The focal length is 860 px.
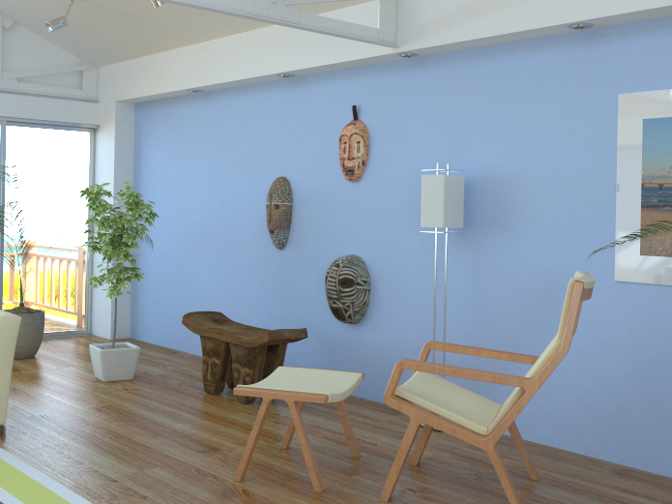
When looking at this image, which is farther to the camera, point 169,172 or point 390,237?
point 169,172

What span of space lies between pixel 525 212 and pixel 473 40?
3.28 feet

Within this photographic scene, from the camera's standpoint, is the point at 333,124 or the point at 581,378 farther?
the point at 333,124

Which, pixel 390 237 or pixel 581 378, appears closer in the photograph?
pixel 581 378

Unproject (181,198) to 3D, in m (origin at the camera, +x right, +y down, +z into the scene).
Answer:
(-1.34, -0.46, 7.37)

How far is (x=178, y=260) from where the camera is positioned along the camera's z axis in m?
7.42

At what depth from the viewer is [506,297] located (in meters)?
4.84

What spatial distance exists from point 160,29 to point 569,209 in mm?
3777

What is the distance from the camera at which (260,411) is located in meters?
3.88

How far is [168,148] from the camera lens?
7521 millimetres

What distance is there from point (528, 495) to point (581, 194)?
1565mm

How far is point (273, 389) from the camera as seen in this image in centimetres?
390

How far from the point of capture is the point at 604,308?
4.39m

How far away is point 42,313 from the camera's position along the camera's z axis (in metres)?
6.89

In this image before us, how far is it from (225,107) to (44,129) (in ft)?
6.71

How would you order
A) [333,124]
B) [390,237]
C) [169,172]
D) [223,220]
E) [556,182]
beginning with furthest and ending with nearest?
[169,172], [223,220], [333,124], [390,237], [556,182]

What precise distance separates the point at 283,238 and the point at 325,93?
3.61ft

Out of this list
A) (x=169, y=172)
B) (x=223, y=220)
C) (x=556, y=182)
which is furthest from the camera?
(x=169, y=172)

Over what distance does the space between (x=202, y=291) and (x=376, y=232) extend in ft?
6.94

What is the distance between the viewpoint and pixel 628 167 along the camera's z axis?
426 cm

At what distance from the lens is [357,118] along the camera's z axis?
570cm

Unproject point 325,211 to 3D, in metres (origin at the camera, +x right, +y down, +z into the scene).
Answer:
(-0.07, -0.28, 5.97)

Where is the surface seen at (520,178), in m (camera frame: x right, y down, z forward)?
(1.02, -0.41, 4.75)
